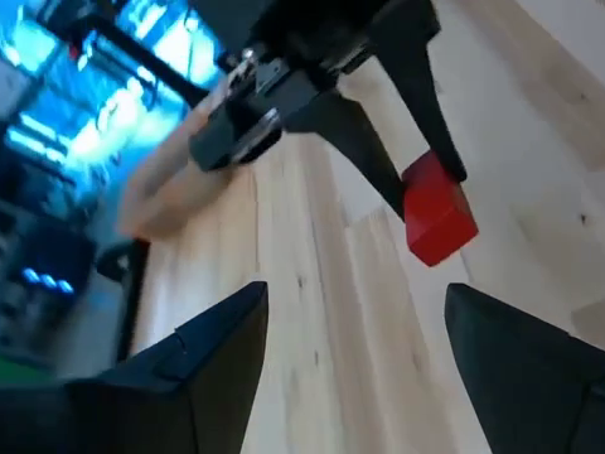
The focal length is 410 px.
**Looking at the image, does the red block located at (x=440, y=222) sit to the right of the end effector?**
yes

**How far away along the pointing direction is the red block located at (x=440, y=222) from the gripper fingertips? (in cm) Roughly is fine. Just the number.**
5

